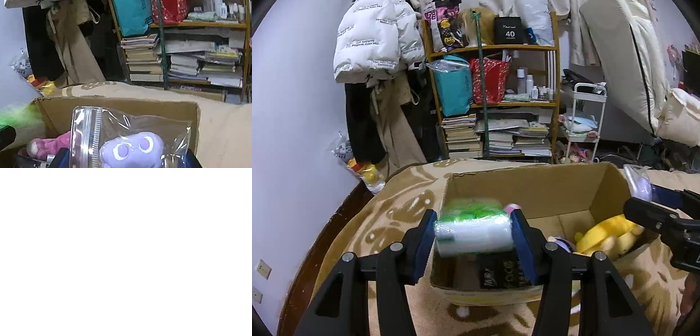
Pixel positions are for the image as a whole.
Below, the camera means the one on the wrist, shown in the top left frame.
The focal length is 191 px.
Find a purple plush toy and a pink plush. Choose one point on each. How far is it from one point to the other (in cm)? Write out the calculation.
Purple plush toy: pixel (131, 159), depth: about 11.0 cm
Pink plush: pixel (51, 144), depth: about 22.4 cm
Offset across the image: about 9.8 cm
Depth offset = 22.4 - 11.0 = 11.4 cm
Distance = sqrt(offset across the image^2 + depth offset^2) = sqrt(9.8^2 + 11.4^2) = 15.0 cm
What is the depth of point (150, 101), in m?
0.213
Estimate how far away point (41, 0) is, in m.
0.738
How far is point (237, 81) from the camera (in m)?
0.867
